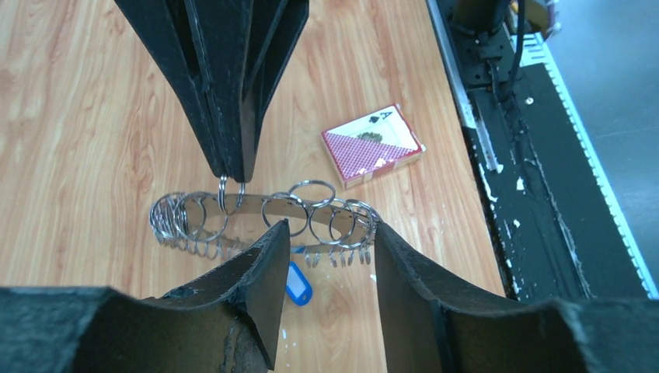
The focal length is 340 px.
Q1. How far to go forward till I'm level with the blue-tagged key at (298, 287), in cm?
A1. 4.5 centimeters

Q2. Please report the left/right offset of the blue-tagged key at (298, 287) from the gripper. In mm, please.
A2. 33 millimeters left

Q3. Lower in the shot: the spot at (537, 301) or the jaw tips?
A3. the spot at (537, 301)

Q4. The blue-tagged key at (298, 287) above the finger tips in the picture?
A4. no

